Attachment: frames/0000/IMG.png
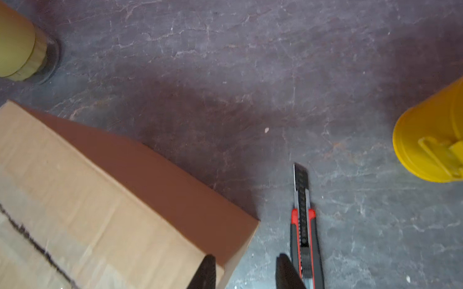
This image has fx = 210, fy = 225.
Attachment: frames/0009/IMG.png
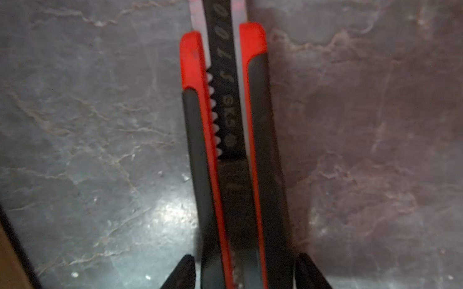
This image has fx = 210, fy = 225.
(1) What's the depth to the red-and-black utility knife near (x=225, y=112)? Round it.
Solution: 0.08 m
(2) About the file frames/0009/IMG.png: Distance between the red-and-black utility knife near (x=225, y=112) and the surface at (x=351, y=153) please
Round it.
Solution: 0.05 m
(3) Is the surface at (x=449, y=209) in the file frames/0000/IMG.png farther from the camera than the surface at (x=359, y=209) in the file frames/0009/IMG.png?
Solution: Yes
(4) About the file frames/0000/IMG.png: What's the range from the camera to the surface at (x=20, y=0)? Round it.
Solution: 0.49 m
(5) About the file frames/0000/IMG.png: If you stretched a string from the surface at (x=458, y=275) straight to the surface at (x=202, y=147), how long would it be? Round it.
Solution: 0.34 m
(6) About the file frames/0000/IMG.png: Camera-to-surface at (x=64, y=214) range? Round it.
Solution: 0.16 m
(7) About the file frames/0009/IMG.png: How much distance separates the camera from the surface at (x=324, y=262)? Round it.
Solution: 0.09 m
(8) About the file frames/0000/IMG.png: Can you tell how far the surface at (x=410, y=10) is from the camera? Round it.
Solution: 0.28 m
